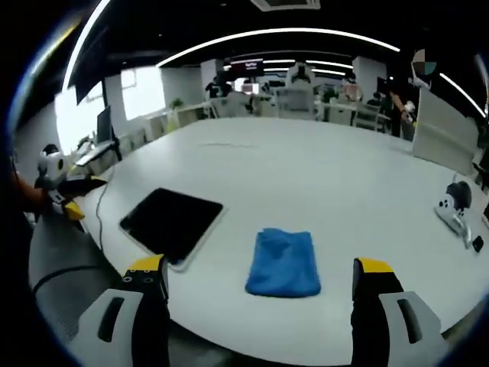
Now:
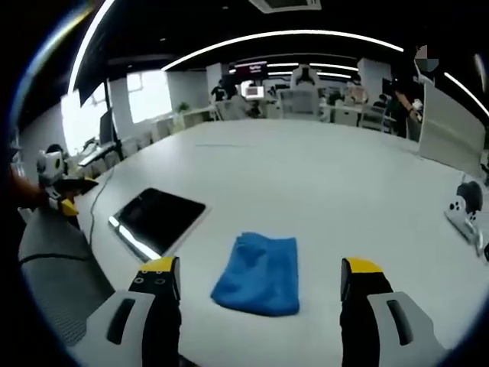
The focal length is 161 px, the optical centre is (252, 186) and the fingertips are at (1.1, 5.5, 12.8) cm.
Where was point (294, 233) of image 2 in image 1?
[307, 228]
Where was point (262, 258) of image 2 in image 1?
[286, 250]
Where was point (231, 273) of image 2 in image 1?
[260, 265]
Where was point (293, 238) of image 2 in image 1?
[307, 231]
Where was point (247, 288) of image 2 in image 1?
[277, 277]
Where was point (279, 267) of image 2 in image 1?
[300, 257]
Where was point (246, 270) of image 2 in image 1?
[273, 261]
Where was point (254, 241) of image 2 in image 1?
[276, 236]
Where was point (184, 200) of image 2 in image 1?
[200, 200]
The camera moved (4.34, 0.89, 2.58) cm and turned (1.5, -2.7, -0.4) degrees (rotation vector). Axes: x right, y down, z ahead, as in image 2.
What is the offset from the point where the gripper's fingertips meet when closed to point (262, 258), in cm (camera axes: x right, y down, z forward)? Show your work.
Match in image 1: (286, 250)
Lens distortion: small
Corrected for the turn = (286, 250) rotated by (-1.5, 2.7, 0.4) degrees = (294, 256)
Parallax in x = 294 − 262 = 32 px
Pixels from centre = 294 − 252 = 42 px
Depth = (focal length × move right − pixels from centre × move ahead) ÷ parallax = (161 × 4.34 − 42 × 2.58) ÷ 32 = (698.74 − 108.36) ÷ 32 = 590.38 ÷ 32 = 18.4 cm
Right of the camera ≈ 1.2 cm
Down from the camera ≈ 8.8 cm
Offset = (right, down, depth) − fingertips = (1.2, 8.8, 18.4) − (1.1, 5.5, 12.8) = (0.1, 3.3, 5.6) cm
Between the fingers? no
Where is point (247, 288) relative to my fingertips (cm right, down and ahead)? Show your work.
Match in image 1: (277, 277)
Lens distortion: too large to triangulate
Depth ≈ 14.9 cm
Right of the camera ≈ -0.5 cm
Down from the camera ≈ 11.0 cm
Offset = (right, down, depth) − fingertips = (-0.5, 11.0, 14.9) − (1.1, 5.5, 12.8) = (-1.6, 5.5, 2.1) cm
Between the fingers? no
